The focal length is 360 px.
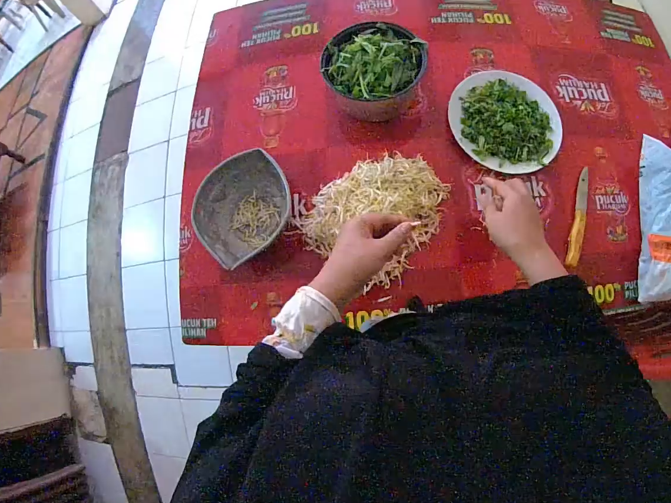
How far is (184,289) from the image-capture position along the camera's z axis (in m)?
0.67

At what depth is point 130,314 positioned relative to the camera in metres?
1.48

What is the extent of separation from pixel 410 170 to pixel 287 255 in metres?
0.26

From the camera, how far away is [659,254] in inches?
17.77

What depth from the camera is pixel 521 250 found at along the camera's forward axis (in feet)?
1.29

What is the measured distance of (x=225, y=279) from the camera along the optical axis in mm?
657

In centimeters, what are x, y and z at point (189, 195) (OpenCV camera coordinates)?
(-29.8, -11.1, 68.6)

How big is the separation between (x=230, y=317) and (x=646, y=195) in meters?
0.82

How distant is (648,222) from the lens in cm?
48.3

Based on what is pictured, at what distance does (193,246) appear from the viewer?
675 millimetres

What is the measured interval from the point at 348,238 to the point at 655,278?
55.9cm

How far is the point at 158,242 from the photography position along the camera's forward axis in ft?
4.96

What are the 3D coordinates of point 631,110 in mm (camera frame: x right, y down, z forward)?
(638, -327, 556)

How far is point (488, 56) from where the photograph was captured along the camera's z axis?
61.9 centimetres

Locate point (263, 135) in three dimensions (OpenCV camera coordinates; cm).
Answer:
(-14.4, -22.3, 67.2)
